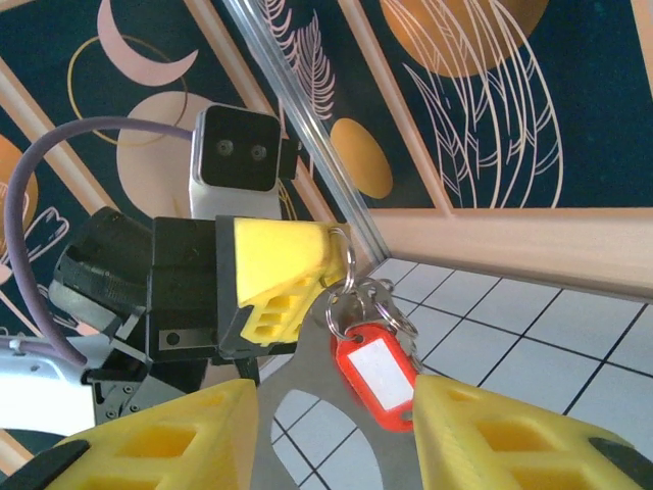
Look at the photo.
> What is the depth value of point (416, 297)?
720 millimetres.
> Please report the distance between the lens and point (600, 225).
482 millimetres.
> what is the distance from camera to point (486, 105) minus the distance to point (56, 368)
245 millimetres.
> i need the depth for point (574, 178)
472 millimetres.
